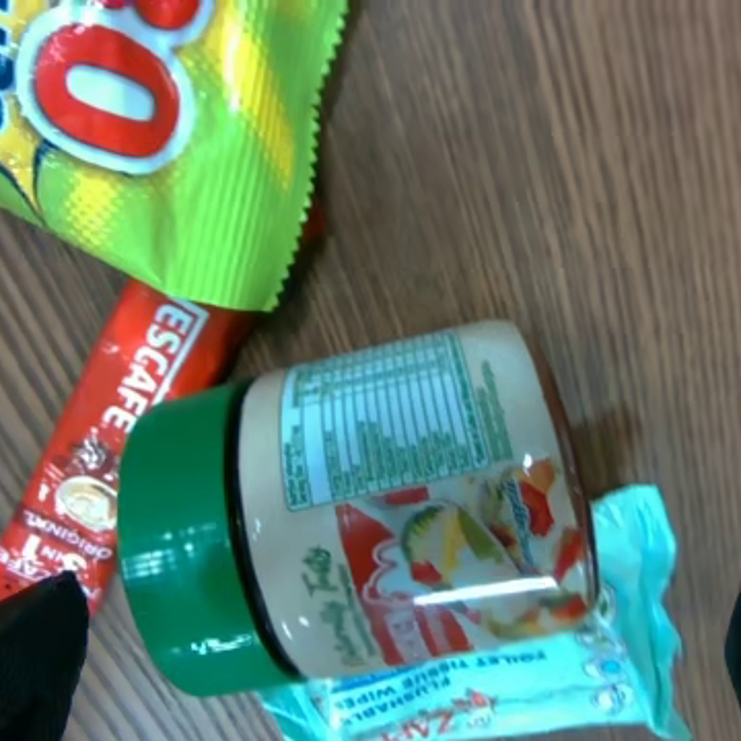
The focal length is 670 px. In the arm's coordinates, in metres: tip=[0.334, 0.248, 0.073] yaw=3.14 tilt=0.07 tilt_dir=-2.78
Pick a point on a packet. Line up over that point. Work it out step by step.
Packet: at (585, 678)
Going straight down, the gripper lands at: (399, 518)
Error right in the picture ≈ 0.052 m
Error up in the picture ≈ -0.079 m
Picture right, in the arm's axes = (cos(yaw), sin(yaw)) = (cos(3.14), sin(3.14)) = (-1.000, 0.002)
Picture up, in the arm's axes = (-sin(yaw), cos(yaw)) = (-0.002, -1.000)
Move = error right × picture right + error up × picture up = 0.052 × (-1.000, 0.002) + (-0.079) × (-0.002, -1.000) = (-0.052, 0.079) m
Target = tip + move = (0.334, 0.248) + (-0.052, 0.079) = (0.282, 0.327) m
Distance to move = √((-0.052)² + 0.079²) = 0.095 m
Lined up before moving (within 0.02 m)? 0.095 ≥ 0.02, so no
